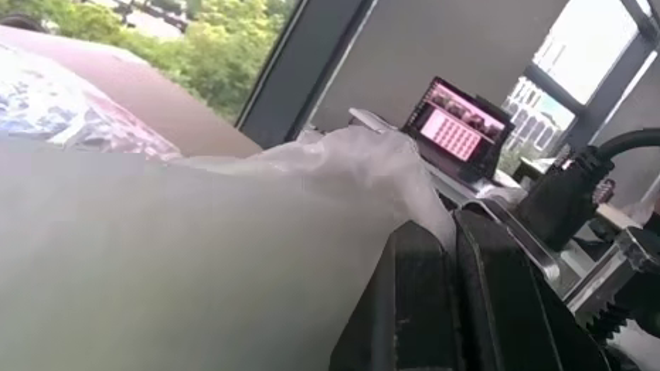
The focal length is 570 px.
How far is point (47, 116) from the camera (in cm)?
36.9
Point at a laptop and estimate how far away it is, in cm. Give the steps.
Location: (455, 142)
Edges: (415, 108), (499, 156)
Size in pixels = sqrt((499 - 415)^2 + (156 - 108)^2) = 97 px
Physical size ≈ 21.1 cm
Distance from the camera = focal length * physical size / size in pixels = 570 * 21.1 / 97 = 124.0 cm
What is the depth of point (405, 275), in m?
0.071
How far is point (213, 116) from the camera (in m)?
0.693
